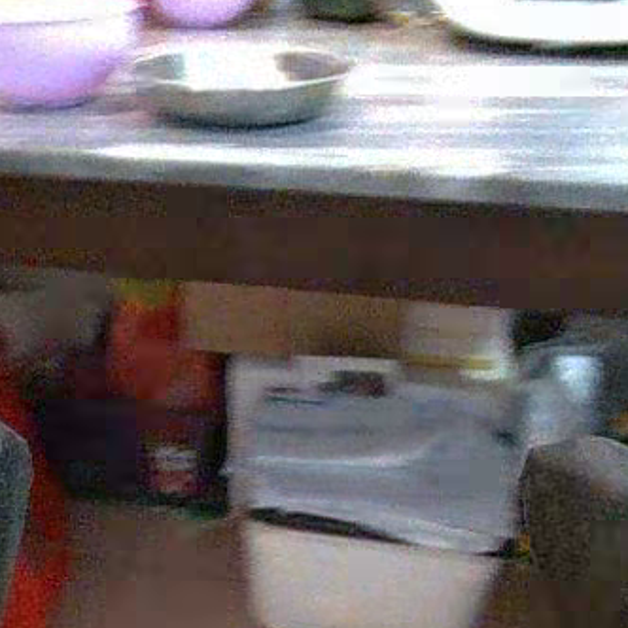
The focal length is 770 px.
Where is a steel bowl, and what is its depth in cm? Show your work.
Position in the image: (199, 99)
Endpoints: (137, 85), (337, 85)
Apparent size = 337 − 137 = 200 px
Real size ≈ 13.2 cm
Distance = focal length × real size ÷ apparent size = 770 × 13.2 ÷ 200 = 50.8 cm
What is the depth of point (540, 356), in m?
1.055
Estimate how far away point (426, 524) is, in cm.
87.0
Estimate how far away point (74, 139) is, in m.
0.497
